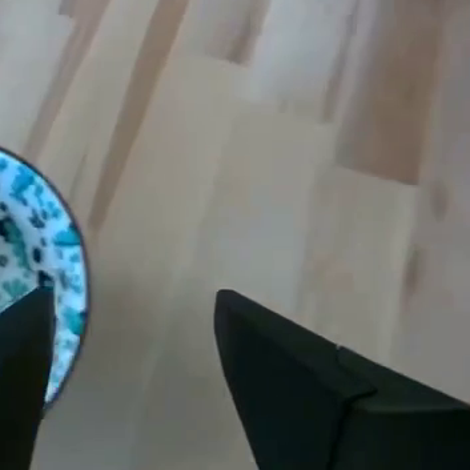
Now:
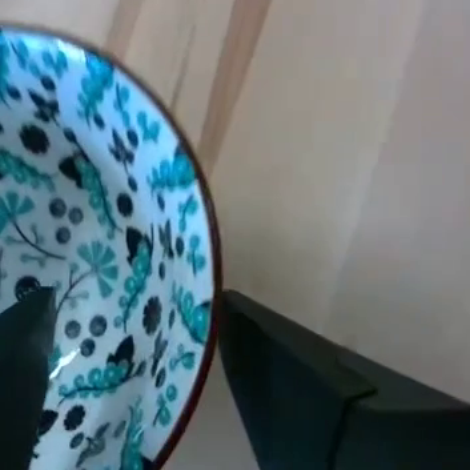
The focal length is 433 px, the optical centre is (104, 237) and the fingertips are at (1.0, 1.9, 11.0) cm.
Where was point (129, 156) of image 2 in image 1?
[42, 224]
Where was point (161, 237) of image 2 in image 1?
[60, 277]
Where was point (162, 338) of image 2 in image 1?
[58, 336]
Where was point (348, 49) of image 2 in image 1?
[183, 163]
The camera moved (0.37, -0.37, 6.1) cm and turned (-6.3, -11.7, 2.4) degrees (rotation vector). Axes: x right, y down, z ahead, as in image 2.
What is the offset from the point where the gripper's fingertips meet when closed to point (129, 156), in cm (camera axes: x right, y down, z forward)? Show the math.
Match in image 1: (42, 224)
Lens distortion: small
Corrected for the turn = (42, 224) rotated by (6.3, 11.7, -2.4) degrees = (129, 177)
Shift in y = 177 − 156 = 21 px
Pixels from centre = 177 − 237 = -60 px
Depth = (focal length × move down − pixels from centre × move ahead) ÷ shift = (433 × (-0.37) − (-60) × 6.1) ÷ 21 = (-160.21 − (-366)) ÷ 21 = 205.79 ÷ 21 = 9.8 cm
Right of the camera = (x − centre x) × depth ÷ focal length = (129 − 104) × 9.8 ÷ 433 = 0.6 cm
Down from the camera = (y − centre y) × depth ÷ focal length = (156 − 237) × 9.8 ÷ 433 = -1.8 cm
Offset = (right, down, depth) − fingertips = (0.6, -1.8, 9.8) − (1.0, 1.9, 11.0) = (-0.4, -3.7, -1.2) cm
Between the fingers? no
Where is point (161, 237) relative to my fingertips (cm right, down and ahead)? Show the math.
Match in image 1: (60, 277)
Lens distortion: small, but the point shifts too little to triangulate reliably
Estimated depth ≈ 9.5 cm
Right of the camera = (x − centre x) × depth ÷ focal length = (161 − 104) × 9.5 ÷ 433 = 1.3 cm
Down from the camera = (y − centre y) × depth ÷ focal length = (237 − 237) × 9.5 ÷ 433 = 0.0 cm
Offset = (right, down, depth) − fingertips = (1.3, 0.0, 9.5) − (1.0, 1.9, 11.0) = (0.3, -1.9, -1.5) cm
Between the fingers? no
